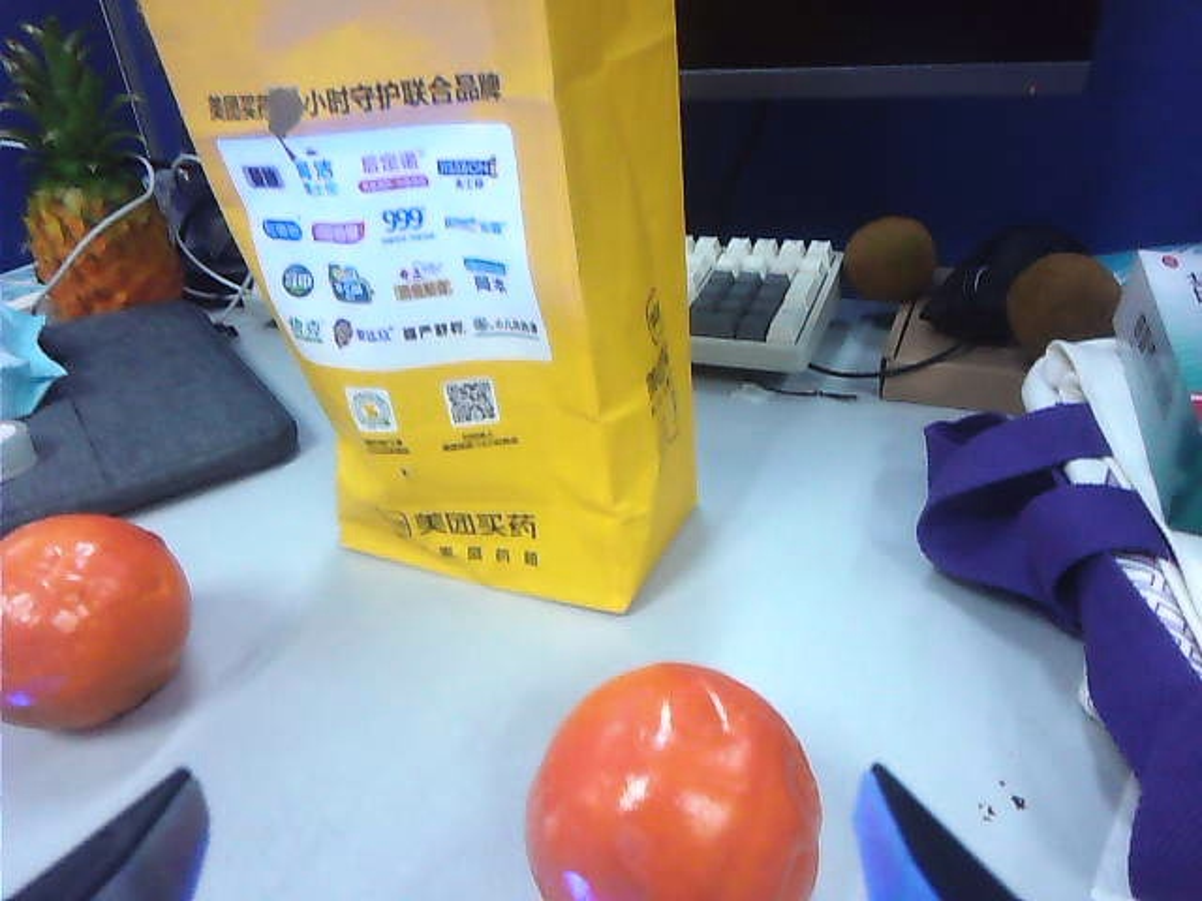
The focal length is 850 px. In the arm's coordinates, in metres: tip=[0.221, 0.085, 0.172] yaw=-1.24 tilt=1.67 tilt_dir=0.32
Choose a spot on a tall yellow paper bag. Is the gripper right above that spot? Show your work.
Tall yellow paper bag: pixel (494, 282)
Where the gripper would land: below the picture
Offset right in the picture ≈ -0.037 m
Offset up in the picture ≈ 0.226 m
Picture right, in the arm's axes = (cos(yaw), sin(yaw)) = (cos(-1.24), sin(-1.24)) = (0.325, -0.946)
Picture up, in the arm's axes = (-sin(yaw), cos(yaw)) = (0.946, 0.325)
Move = offset right × picture right + offset up × picture up = -0.037 × (0.325, -0.946) + 0.226 × (0.946, 0.325) = (0.202, 0.108) m
New position = tip + move = (0.221, 0.085) + (0.202, 0.108) = (0.423, 0.193) m
Length of the move = √(0.202² + 0.108²) = 0.229 m
Lined up (within 0.02 m)? 0.229 ≥ 0.02, so no
